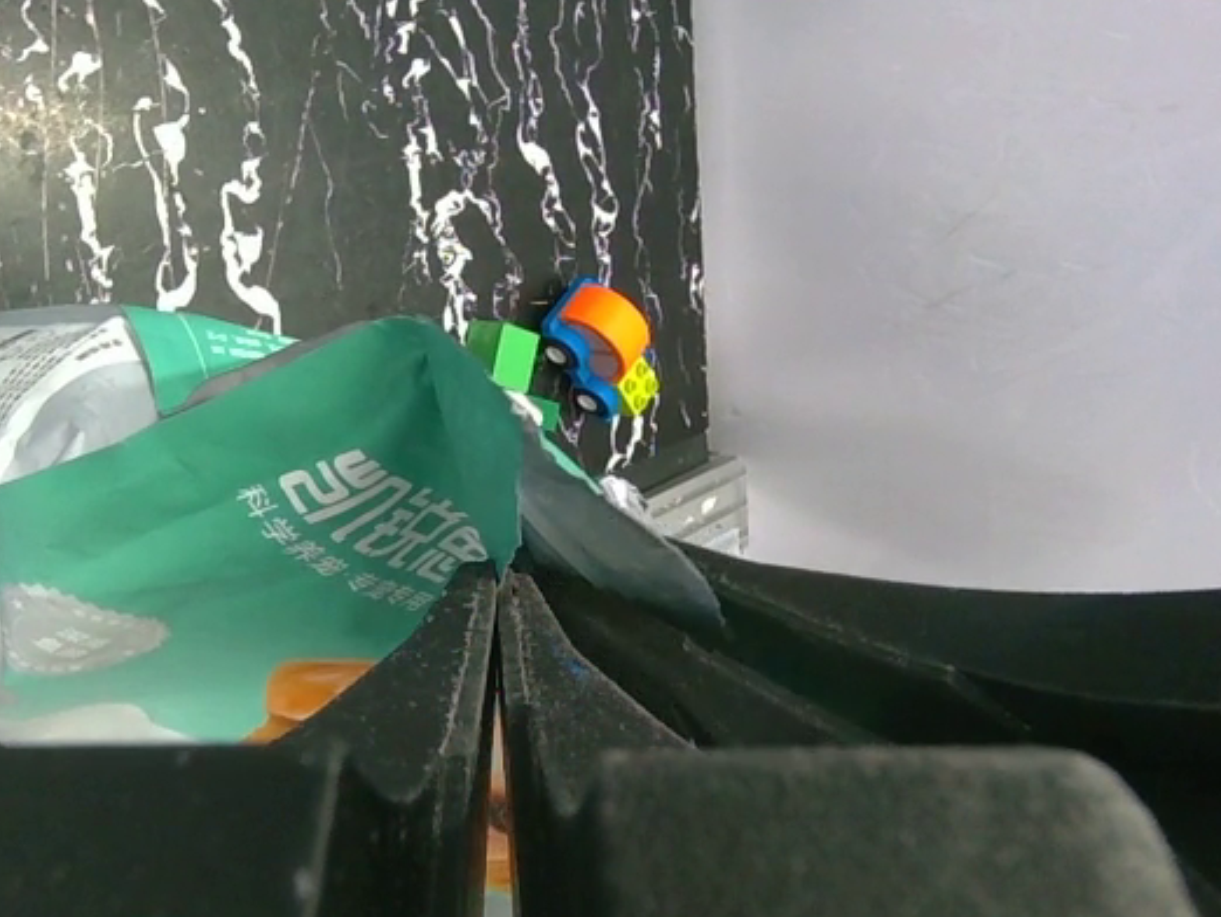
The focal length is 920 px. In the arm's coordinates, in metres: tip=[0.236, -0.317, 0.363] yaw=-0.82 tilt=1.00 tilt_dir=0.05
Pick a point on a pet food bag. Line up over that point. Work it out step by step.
Pet food bag: at (223, 543)
Where the gripper would land: (495, 589)
Offset right in the image ≈ -0.021 m
Offset up in the image ≈ 0.003 m
Image right, in the arm's axes = (cos(yaw), sin(yaw)) = (cos(-0.82), sin(-0.82)) = (0.682, -0.731)
Image up, in the arm's axes = (-sin(yaw), cos(yaw)) = (0.731, 0.682)
Move = offset right * image right + offset up * image up = -0.021 * (0.682, -0.731) + 0.003 * (0.731, 0.682) = (-0.012, 0.017) m
Goal = tip + move = (0.236, -0.317) + (-0.012, 0.017) = (0.224, -0.300) m
Length of the move = sqrt((-0.012)^2 + 0.017^2) = 0.021 m
Lined up before the move (within 0.02 m)? 0.021 >= 0.02, so no
